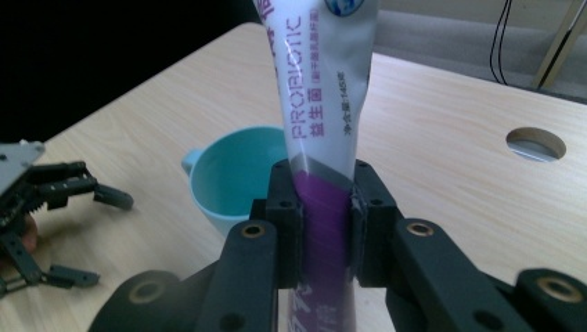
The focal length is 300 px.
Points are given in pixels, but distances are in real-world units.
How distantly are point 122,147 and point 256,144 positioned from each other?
27.3cm

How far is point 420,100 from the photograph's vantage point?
1.246ft

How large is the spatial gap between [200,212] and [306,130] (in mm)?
270

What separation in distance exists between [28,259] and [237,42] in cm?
47.4

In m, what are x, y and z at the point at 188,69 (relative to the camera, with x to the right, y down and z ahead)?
(-0.187, -0.176, 0.543)

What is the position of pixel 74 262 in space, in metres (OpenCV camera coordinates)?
(-0.225, 0.099, 0.308)

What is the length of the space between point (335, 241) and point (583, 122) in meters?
0.374

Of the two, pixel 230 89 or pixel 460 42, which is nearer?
pixel 230 89

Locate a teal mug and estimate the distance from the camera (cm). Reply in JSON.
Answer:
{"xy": [231, 177], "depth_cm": 25.9}

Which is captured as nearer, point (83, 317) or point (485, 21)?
point (83, 317)

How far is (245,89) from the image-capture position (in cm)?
46.6

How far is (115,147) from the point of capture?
1.399 feet

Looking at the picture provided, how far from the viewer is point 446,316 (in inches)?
1.88

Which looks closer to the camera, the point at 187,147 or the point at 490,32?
the point at 187,147

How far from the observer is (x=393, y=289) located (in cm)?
7.6

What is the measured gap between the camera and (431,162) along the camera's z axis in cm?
31.2

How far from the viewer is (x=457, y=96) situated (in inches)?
14.68

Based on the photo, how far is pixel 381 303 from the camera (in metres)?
0.231
